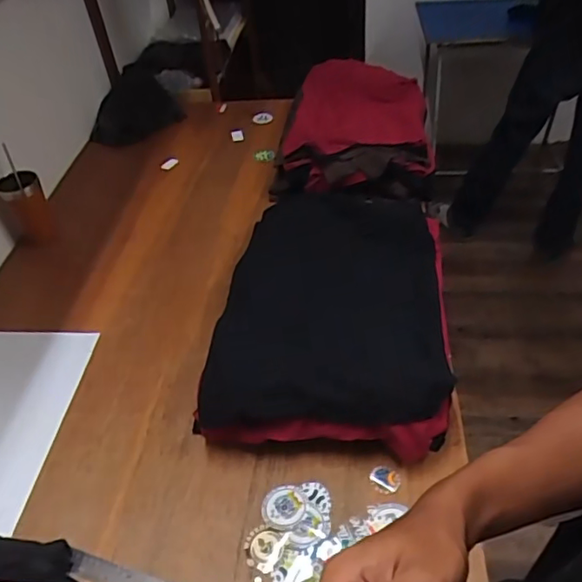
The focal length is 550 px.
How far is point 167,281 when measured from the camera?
104.3 cm

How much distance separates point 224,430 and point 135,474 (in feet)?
0.481

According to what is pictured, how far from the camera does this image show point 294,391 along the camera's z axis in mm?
792

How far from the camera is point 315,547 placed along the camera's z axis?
70.0cm

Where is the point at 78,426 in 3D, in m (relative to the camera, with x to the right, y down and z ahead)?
(-0.329, 0.211, 0.857)

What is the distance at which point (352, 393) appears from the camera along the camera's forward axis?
773 millimetres

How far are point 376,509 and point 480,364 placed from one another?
4.053ft

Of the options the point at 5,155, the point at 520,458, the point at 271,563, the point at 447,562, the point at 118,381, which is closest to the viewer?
the point at 447,562

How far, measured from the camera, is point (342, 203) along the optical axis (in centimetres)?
118.7

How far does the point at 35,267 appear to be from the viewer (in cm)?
117.9

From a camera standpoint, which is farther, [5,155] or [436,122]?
[436,122]

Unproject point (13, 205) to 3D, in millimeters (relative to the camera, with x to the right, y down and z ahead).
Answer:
(-555, -171, 1106)

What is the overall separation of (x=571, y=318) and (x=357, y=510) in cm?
154.9

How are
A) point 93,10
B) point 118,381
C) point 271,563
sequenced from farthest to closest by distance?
point 93,10 > point 118,381 > point 271,563

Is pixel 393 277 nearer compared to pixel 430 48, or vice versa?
pixel 393 277

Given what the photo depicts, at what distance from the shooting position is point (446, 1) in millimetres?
2485

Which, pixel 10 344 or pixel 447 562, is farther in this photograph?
pixel 10 344

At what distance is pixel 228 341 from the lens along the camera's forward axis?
933 mm

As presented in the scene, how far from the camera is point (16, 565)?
67.8 cm

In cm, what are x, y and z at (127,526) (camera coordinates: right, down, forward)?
(-22.1, 31.8, 74.5)

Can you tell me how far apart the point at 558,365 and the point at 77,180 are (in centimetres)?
159.1

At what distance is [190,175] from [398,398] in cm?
86.1

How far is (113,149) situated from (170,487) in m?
0.867
